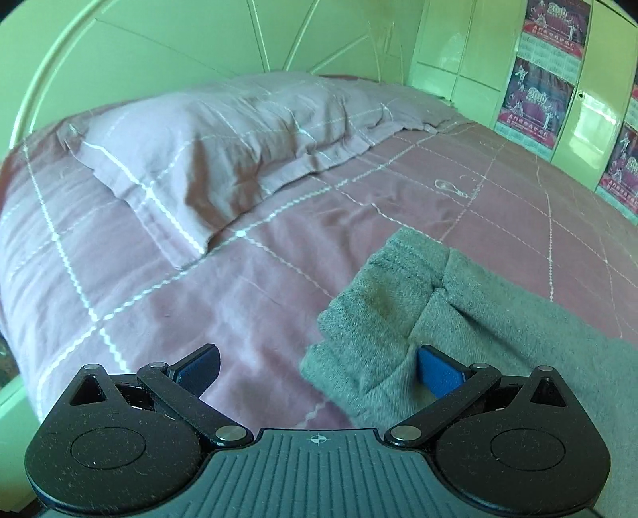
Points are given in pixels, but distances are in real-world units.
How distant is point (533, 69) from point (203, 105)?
5.825 ft

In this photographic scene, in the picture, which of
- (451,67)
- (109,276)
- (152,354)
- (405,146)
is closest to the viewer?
(152,354)

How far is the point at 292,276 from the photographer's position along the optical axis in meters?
0.217

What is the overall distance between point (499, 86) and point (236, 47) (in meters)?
1.479

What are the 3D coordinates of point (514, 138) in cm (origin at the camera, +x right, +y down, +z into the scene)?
(112.9, -79.5, 133.4)

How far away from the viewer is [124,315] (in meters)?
0.162

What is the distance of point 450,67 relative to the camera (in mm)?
1326

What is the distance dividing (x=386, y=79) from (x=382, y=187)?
1228 millimetres

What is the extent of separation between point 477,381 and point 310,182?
0.964 ft

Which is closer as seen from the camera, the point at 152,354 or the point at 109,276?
the point at 152,354

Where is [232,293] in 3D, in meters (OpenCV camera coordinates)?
(-0.057, 0.012, 0.195)

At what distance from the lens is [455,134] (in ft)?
2.357

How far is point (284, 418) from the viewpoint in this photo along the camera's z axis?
5.37 inches

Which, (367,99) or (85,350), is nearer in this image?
(85,350)

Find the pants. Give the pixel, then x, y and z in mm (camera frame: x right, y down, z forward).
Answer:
(458, 319), at (77, 24, 153)

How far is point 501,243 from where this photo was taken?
313 mm

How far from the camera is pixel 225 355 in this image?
16.1 centimetres

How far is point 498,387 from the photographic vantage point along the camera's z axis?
80 mm
